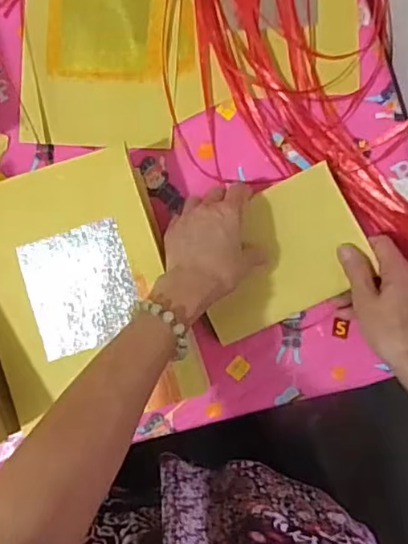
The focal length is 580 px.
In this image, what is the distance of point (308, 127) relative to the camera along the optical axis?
589mm

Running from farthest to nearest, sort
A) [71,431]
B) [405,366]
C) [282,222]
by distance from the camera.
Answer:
[282,222] → [405,366] → [71,431]

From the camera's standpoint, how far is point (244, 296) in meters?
0.564

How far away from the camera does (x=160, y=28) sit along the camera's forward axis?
57.9 cm

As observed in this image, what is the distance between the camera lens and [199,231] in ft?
1.592

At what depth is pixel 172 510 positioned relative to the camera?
530 millimetres

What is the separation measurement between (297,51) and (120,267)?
0.279 metres

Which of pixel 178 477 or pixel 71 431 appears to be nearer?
pixel 71 431

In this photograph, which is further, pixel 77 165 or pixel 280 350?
pixel 280 350

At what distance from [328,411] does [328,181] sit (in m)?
0.725

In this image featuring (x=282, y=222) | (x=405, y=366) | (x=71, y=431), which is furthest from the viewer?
(x=282, y=222)

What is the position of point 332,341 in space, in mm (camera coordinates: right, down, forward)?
(123, 68, 593)

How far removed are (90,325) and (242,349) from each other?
16.4 centimetres

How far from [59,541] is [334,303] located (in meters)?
0.369

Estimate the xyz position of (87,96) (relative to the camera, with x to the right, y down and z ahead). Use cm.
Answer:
(-11.9, -18.0, 58.5)

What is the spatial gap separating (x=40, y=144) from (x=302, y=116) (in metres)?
0.263

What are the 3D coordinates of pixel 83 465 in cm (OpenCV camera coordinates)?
(-6.7, 10.7, 32.0)

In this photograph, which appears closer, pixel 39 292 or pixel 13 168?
pixel 39 292

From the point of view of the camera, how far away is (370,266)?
1.789ft

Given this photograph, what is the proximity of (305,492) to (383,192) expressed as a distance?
0.311 meters

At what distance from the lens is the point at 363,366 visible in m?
0.591

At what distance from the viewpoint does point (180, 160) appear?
0.587 m

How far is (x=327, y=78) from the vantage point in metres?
0.587
